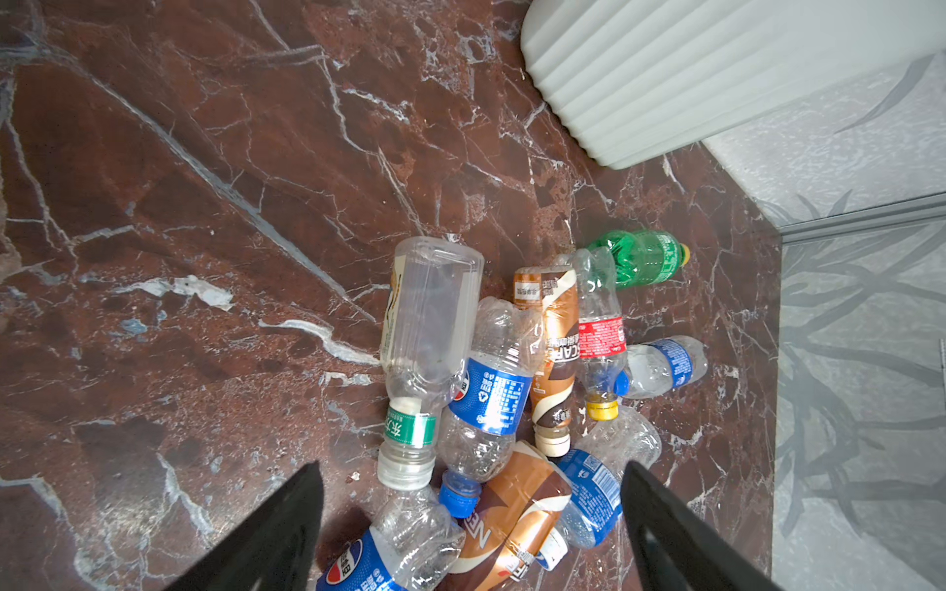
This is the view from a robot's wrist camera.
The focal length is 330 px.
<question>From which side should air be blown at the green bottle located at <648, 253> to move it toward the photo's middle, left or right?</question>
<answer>Right.</answer>
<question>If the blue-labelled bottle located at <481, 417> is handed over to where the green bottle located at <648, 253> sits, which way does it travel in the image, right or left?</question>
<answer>Right.</answer>
